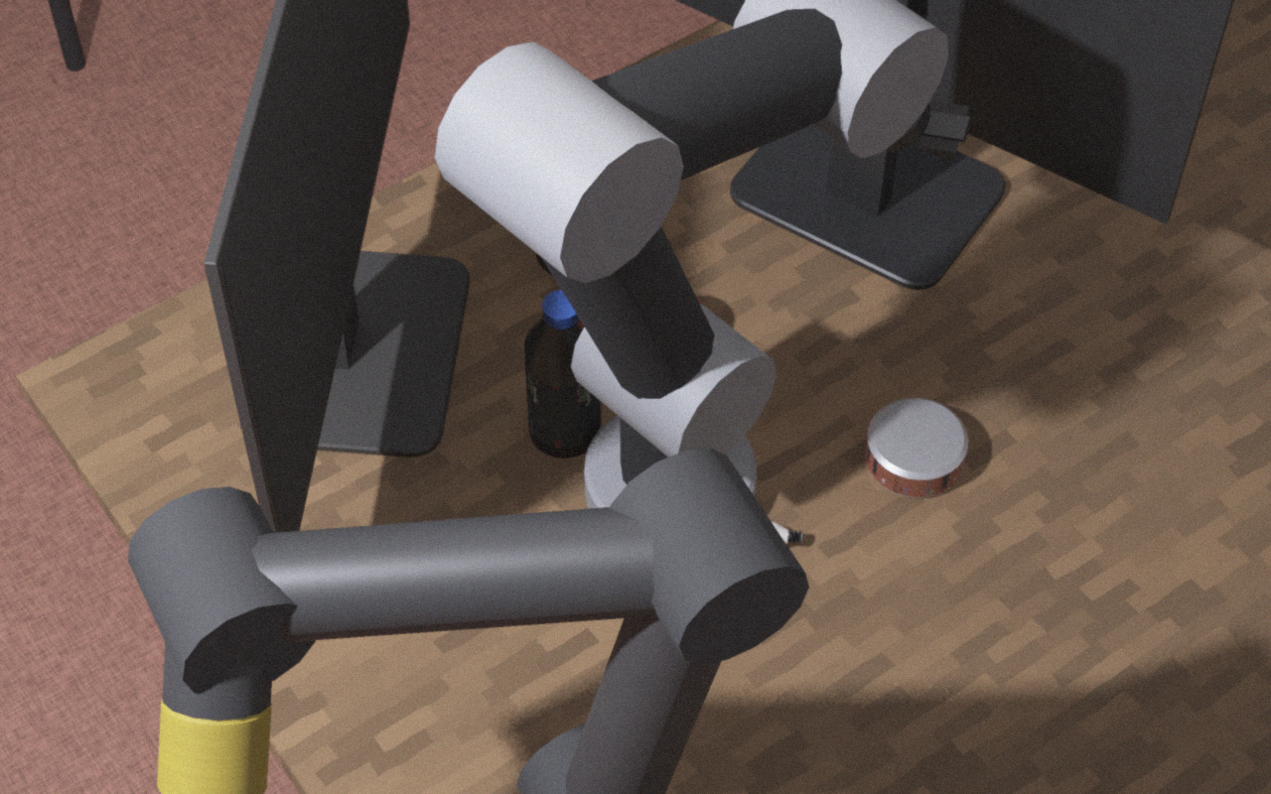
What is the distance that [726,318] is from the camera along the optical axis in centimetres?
201.2

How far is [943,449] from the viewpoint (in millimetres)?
1884

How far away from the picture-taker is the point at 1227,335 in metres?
2.003

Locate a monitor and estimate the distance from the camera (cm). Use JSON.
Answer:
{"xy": [312, 257], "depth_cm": 171.4}

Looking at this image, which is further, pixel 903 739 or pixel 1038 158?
pixel 1038 158

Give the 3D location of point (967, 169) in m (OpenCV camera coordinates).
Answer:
(0.311, -0.214, 2.108)

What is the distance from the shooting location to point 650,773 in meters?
1.442

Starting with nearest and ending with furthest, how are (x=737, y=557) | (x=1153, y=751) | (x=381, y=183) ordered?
(x=737, y=557) < (x=1153, y=751) < (x=381, y=183)

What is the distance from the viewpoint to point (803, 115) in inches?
62.21

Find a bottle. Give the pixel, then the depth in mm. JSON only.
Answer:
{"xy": [556, 385], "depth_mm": 1837}

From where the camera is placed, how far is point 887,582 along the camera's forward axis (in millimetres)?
1846

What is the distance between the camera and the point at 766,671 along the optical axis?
1.795 meters

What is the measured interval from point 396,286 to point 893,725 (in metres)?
0.604

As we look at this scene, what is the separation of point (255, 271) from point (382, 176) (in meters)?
1.550

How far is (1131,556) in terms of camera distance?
6.111 feet

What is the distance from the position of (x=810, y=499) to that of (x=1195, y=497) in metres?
0.325

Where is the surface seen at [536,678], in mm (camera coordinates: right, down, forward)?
(-79, 224, 1790)

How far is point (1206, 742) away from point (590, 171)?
729 millimetres

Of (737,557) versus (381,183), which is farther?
(381,183)
